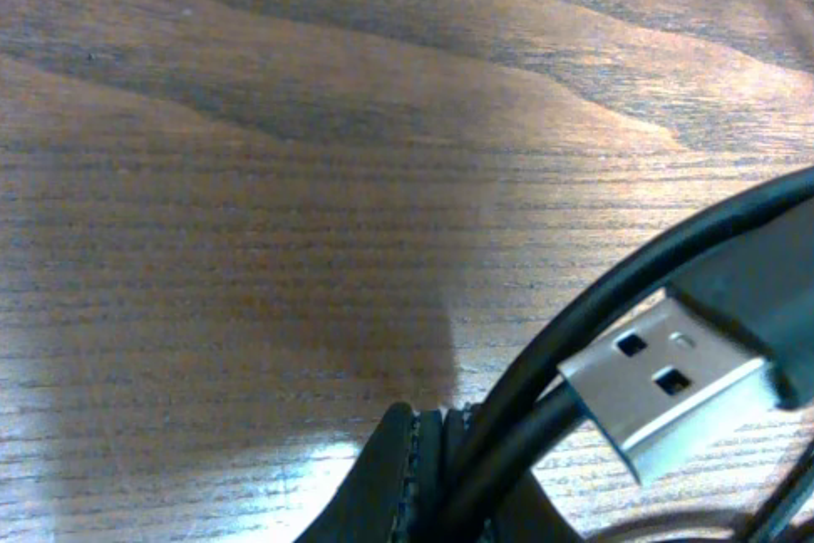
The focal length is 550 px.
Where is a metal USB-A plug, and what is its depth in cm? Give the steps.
Pixel: (669, 382)
Edges: (599, 425), (735, 342)
Span in pixels = √((735 - 599)² + (425 - 342)²) = 159 px
Physical span ≈ 1.9 cm
Distance = focal length × physical span / span in pixels = 550 × 1.9 / 159 = 6.6 cm
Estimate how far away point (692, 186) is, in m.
0.118
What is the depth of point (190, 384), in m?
0.093
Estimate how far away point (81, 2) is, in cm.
8.3
